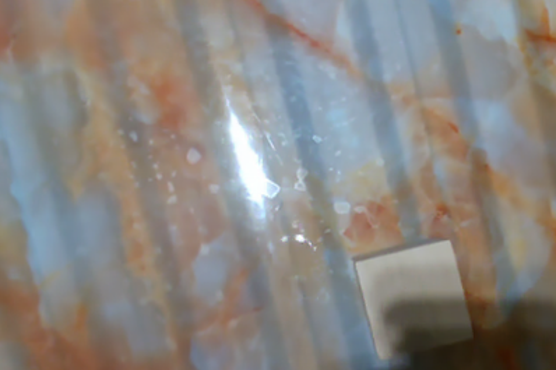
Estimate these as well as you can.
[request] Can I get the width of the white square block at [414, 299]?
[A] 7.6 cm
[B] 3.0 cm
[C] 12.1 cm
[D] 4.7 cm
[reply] D
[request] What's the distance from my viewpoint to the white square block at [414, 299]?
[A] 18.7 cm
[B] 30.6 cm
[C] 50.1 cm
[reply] B
